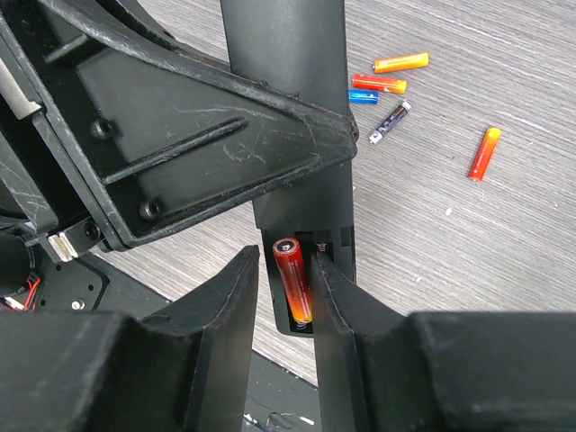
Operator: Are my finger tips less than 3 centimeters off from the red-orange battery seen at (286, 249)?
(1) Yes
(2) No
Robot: (1)
